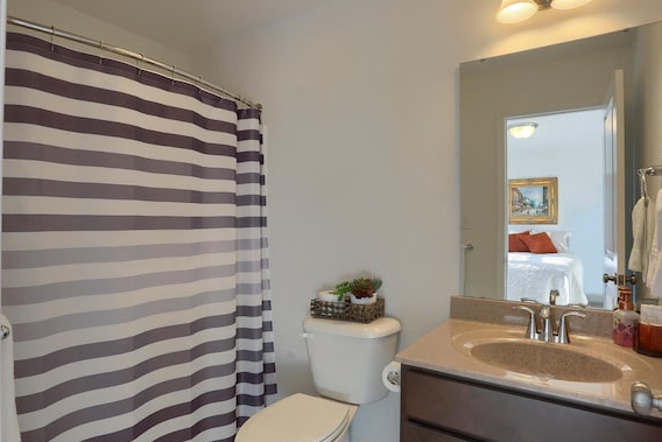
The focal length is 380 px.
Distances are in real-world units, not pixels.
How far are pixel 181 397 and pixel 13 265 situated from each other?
36.0 inches

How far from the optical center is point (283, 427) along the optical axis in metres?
1.44

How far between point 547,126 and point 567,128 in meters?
0.07

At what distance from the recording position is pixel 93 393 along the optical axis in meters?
1.41

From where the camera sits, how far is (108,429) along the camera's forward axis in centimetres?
145

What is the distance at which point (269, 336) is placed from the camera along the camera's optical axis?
2.15 metres

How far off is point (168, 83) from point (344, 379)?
1.55 metres

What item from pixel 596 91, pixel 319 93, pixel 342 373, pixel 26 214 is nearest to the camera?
pixel 26 214

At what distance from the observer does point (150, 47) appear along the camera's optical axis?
2.40 metres

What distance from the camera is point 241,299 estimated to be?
2.08 metres

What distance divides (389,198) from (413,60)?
65cm

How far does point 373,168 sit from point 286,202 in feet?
1.85

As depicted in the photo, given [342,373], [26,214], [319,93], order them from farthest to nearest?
[319,93], [342,373], [26,214]

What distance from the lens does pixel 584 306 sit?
1453 millimetres

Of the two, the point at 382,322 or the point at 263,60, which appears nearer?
the point at 382,322

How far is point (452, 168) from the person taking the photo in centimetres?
169

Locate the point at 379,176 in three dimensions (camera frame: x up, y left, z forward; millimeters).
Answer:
(216, -233, 1855)

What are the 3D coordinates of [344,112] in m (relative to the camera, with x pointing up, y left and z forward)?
(0.56, -0.07, 1.95)

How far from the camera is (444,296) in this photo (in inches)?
67.4

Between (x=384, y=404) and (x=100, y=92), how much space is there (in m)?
1.84

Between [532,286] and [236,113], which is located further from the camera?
[236,113]

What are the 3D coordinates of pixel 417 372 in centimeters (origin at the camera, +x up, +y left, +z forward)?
(-47, -27, 119)
